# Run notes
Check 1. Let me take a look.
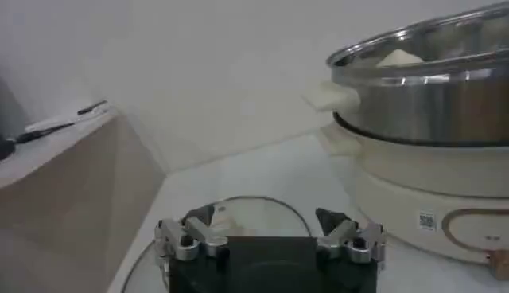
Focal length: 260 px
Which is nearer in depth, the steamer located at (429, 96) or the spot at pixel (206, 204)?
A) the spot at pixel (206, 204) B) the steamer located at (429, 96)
B
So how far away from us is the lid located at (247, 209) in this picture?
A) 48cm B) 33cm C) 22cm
A
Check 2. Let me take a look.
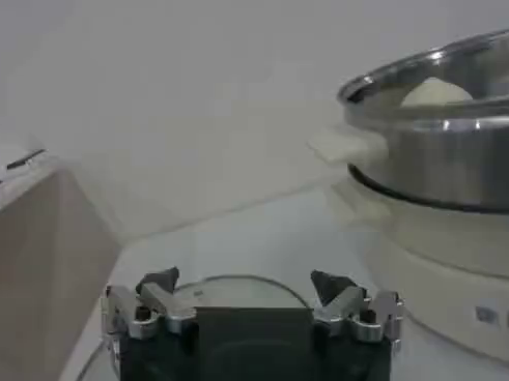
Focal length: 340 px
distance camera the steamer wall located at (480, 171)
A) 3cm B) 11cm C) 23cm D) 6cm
C
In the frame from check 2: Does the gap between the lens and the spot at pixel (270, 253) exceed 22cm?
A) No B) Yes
B
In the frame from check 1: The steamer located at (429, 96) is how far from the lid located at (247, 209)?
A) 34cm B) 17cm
A
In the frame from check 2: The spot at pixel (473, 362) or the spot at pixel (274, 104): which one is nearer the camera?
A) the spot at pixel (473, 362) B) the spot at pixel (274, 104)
A
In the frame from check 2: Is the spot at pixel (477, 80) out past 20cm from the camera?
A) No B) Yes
B
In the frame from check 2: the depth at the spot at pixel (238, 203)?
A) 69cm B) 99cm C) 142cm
A
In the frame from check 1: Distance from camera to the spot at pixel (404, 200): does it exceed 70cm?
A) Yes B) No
B
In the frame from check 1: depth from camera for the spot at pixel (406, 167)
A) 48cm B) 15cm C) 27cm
C
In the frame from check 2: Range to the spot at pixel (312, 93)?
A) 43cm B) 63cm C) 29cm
B
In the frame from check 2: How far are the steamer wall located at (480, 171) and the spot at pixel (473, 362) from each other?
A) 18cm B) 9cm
A
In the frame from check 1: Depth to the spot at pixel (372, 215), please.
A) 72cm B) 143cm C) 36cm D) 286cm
C
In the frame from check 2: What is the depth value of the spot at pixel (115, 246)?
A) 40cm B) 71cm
B
